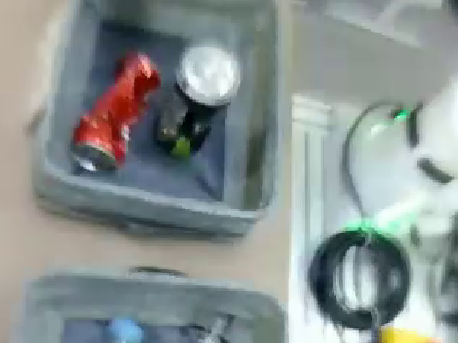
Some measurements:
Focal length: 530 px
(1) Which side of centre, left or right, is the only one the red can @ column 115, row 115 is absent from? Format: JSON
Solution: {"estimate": "right"}
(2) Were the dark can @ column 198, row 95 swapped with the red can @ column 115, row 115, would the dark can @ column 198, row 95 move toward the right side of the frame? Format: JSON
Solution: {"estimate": "no"}
